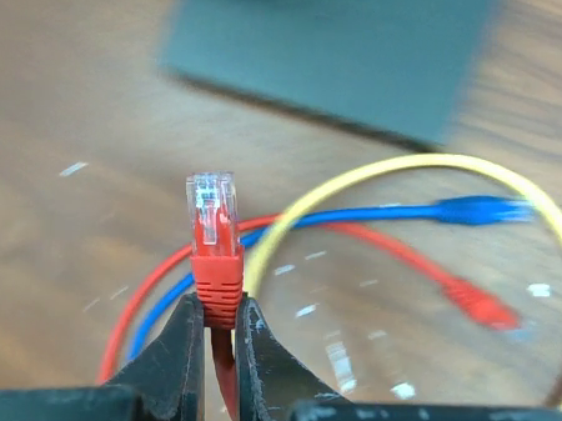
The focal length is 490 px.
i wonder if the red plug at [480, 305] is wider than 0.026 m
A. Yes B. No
B. No
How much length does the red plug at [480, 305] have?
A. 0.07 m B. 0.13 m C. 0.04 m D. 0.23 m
C. 0.04 m
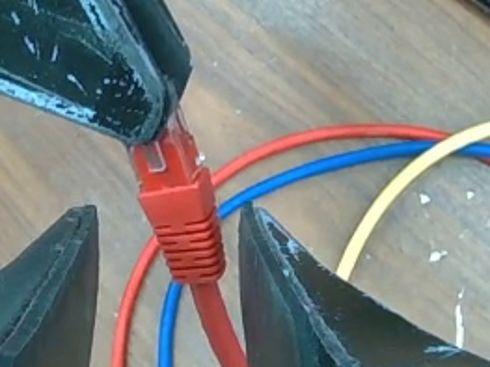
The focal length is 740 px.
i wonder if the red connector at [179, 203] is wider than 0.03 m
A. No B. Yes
A. No
